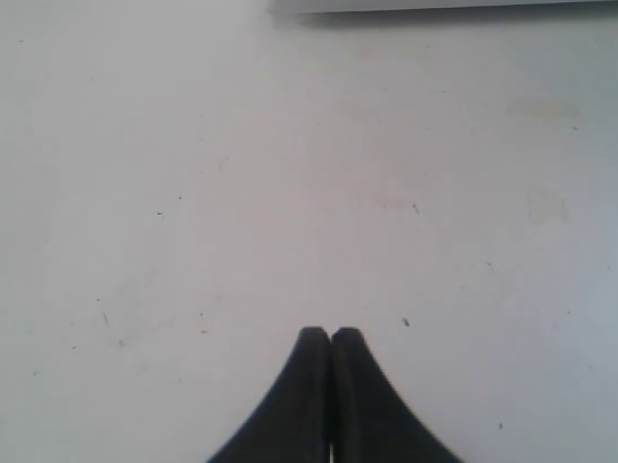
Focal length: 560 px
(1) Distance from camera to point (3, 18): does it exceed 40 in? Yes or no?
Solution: No.
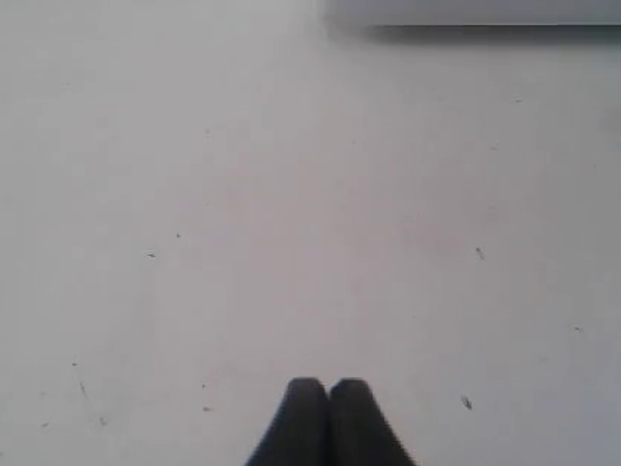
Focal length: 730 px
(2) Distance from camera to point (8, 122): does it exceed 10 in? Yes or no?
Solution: Yes.
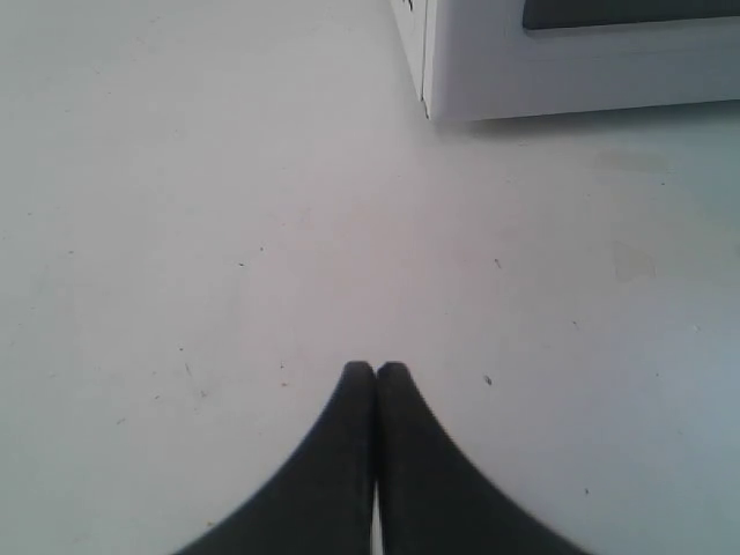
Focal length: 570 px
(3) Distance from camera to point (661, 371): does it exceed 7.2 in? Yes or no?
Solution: Yes.
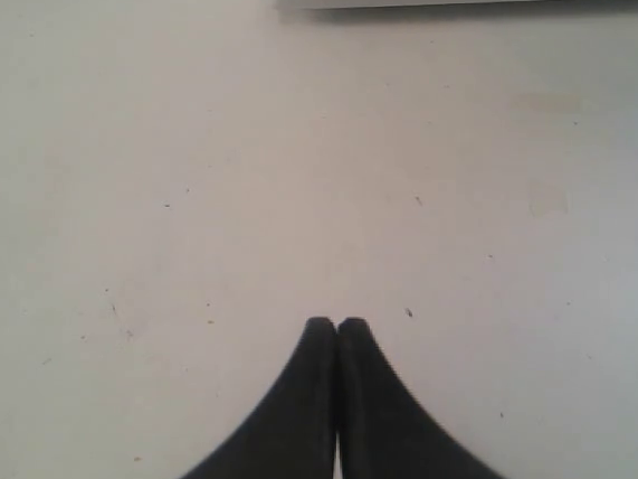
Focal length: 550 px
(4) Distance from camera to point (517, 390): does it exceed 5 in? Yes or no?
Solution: Yes.
